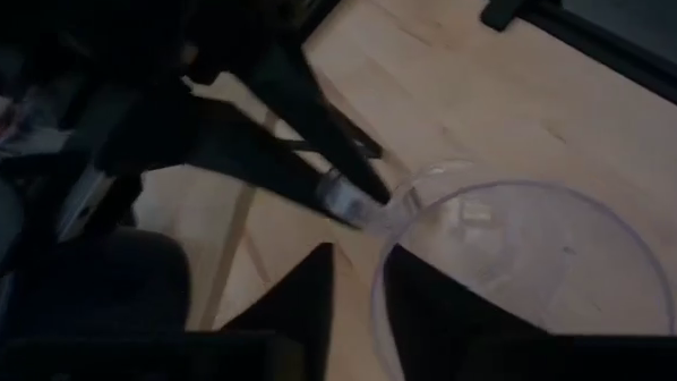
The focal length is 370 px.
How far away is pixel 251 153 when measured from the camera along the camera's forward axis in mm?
111

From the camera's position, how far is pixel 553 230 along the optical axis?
24.9cm

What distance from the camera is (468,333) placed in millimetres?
58

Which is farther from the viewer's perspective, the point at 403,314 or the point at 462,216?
the point at 462,216

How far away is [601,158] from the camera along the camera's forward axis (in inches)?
9.73

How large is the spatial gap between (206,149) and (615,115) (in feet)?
0.887

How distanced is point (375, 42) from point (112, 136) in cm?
33.4

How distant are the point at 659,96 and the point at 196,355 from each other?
0.312 metres

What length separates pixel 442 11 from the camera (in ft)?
1.150

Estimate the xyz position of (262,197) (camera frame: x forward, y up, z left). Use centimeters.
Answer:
(41.0, -0.8, 8.6)

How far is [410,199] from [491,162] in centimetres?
7.0

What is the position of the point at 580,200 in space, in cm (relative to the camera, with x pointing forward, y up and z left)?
(24.7, -0.7, -16.2)

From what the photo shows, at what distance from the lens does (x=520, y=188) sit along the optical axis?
269 mm

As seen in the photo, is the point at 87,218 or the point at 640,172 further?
the point at 640,172

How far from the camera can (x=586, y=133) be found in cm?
25.6

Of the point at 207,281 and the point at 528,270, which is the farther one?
the point at 528,270

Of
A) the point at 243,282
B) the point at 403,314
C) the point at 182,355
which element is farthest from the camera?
the point at 243,282

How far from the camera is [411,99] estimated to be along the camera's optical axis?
13.44 inches

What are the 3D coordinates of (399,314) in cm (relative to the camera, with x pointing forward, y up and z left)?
(8.7, -3.0, -1.4)

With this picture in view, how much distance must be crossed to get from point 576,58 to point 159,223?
32.4cm

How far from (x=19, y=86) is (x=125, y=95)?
0.030 m

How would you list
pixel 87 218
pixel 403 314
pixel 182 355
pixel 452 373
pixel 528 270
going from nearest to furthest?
pixel 182 355 → pixel 452 373 → pixel 403 314 → pixel 87 218 → pixel 528 270

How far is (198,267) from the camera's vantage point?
0.704 feet
